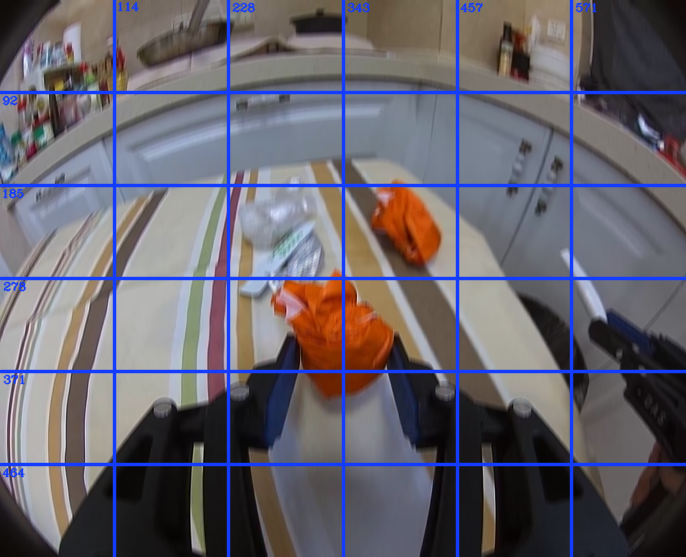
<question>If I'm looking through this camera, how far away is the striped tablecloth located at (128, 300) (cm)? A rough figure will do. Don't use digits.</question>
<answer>Eighteen centimetres</answer>
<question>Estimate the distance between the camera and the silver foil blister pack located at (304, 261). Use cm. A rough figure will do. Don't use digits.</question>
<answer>Nineteen centimetres</answer>
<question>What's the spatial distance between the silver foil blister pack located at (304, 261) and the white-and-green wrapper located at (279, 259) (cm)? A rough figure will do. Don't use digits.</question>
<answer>Two centimetres</answer>
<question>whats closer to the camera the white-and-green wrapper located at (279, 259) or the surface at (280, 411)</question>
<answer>The surface at (280, 411)</answer>
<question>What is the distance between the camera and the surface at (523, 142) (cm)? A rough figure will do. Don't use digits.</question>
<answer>Thirty-five centimetres</answer>
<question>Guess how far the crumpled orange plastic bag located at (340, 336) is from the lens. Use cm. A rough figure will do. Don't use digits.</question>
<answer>Ten centimetres</answer>
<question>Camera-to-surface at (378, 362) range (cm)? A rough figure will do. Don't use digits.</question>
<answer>Ten centimetres</answer>
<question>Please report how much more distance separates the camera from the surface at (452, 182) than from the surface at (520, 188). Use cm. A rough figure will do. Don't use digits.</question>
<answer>Nineteen centimetres</answer>
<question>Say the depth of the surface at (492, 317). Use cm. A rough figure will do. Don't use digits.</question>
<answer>Seventeen centimetres</answer>
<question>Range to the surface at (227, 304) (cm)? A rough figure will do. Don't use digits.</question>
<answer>Eighteen centimetres</answer>
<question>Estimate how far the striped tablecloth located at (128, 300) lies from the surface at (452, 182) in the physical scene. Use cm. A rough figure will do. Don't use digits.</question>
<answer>Seventy centimetres</answer>
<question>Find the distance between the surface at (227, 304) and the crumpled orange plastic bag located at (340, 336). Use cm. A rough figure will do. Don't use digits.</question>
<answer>Twelve centimetres</answer>
